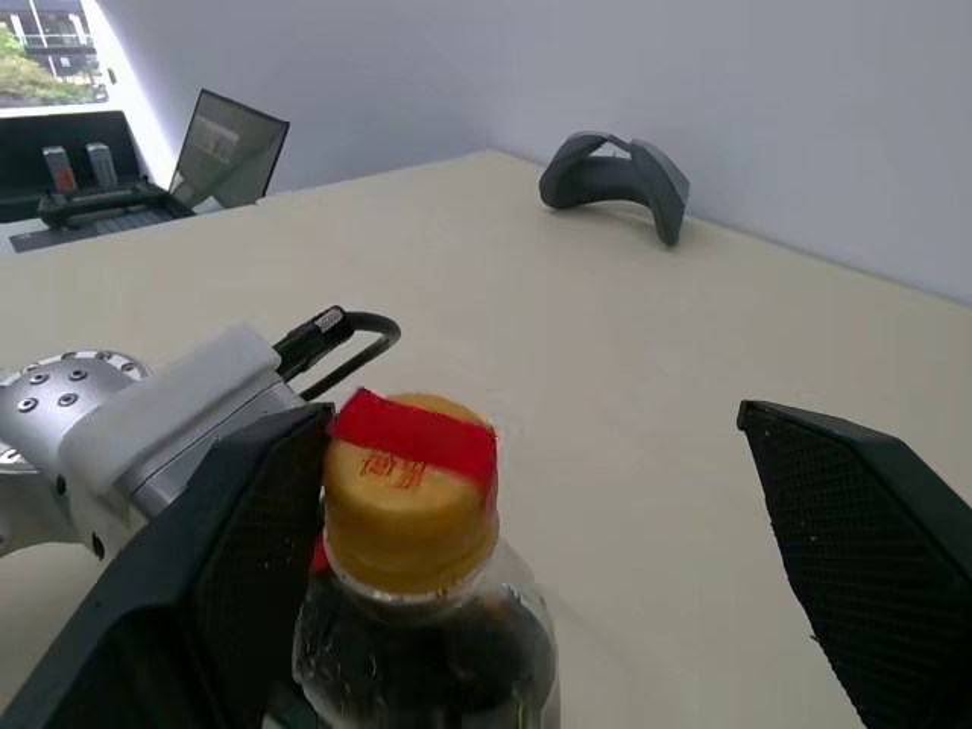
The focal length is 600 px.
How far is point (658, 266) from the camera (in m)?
0.61
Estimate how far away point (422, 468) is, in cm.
8.9
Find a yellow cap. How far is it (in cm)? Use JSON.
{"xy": [413, 527], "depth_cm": 8.5}
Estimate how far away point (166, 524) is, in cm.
6.4
